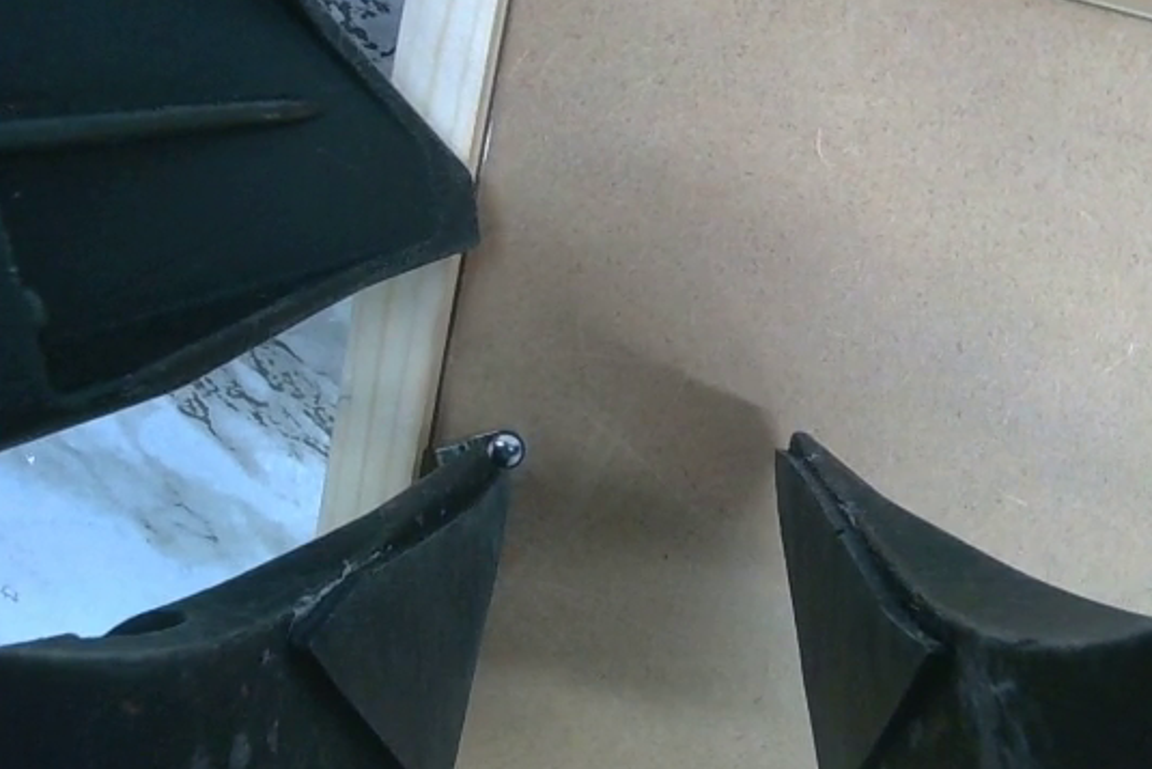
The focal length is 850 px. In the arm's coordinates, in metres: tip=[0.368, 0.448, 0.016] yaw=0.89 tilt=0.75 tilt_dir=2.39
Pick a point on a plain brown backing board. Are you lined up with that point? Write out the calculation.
Plain brown backing board: pixel (993, 235)
Spot straight below the gripper: (629, 446)
Gap right in the picture ≈ 0.066 m
Gap up in the picture ≈ 0.037 m
Picture right, in the arm's axes = (cos(yaw), sin(yaw)) = (cos(0.89), sin(0.89)) = (0.629, 0.777)
Picture up, in the arm's axes = (-sin(yaw), cos(yaw)) = (-0.777, 0.629)
Move = gap right * picture right + gap up * picture up = 0.066 * (0.629, 0.777) + 0.037 * (-0.777, 0.629) = (0.013, 0.075) m
Goal = tip + move = (0.368, 0.448) + (0.013, 0.075) = (0.381, 0.523) m
Distance to move = sqrt(0.013^2 + 0.075^2) = 0.076 m
Lined up (within 0.02 m)? 0.076 >= 0.02, so no
